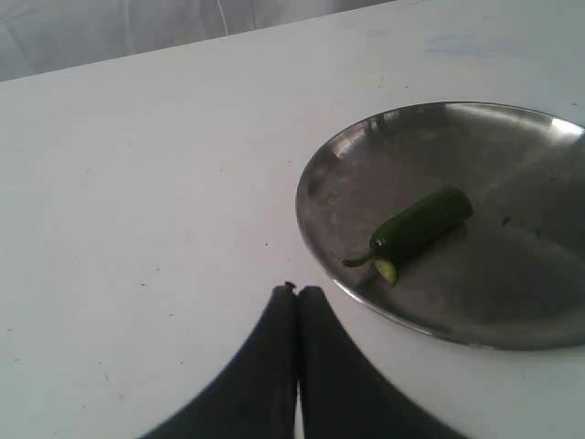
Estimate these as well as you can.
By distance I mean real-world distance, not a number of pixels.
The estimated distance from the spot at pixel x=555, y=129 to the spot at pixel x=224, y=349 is 321 mm.
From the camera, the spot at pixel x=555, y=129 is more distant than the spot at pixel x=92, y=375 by 119 mm.
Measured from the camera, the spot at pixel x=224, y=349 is 267 mm away.
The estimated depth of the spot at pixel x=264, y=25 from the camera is 762 mm.
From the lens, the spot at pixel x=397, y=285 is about 290 mm away.
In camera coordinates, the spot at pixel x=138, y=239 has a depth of 356 mm.
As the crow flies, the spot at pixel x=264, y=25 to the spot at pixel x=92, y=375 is 641 mm.
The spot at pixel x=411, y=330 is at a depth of 265 mm.
